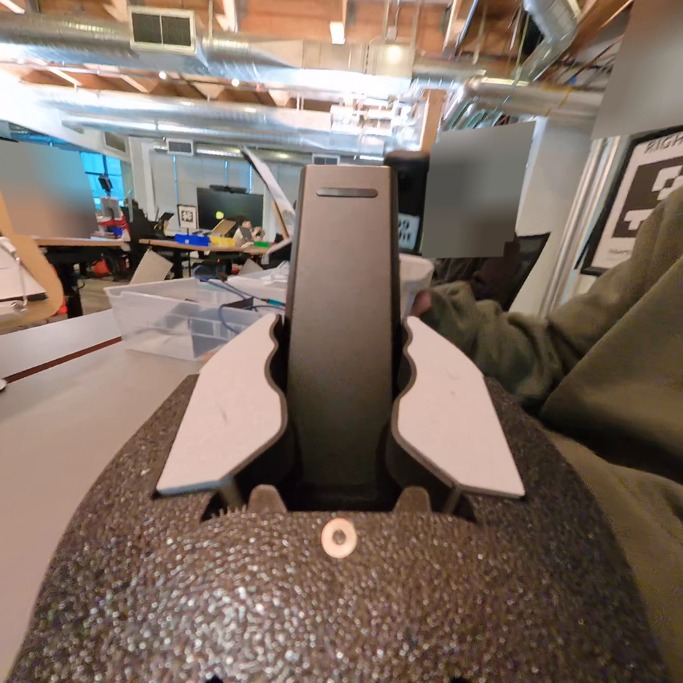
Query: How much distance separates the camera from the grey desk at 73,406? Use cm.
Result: 32.3
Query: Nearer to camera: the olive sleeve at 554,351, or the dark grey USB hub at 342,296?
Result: dark grey USB hub
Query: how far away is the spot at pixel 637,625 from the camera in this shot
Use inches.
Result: 1.7
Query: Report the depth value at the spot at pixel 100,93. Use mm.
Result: 4934
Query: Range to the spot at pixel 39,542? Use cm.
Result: 18.6
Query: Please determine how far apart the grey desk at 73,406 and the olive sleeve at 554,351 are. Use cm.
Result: 54.8
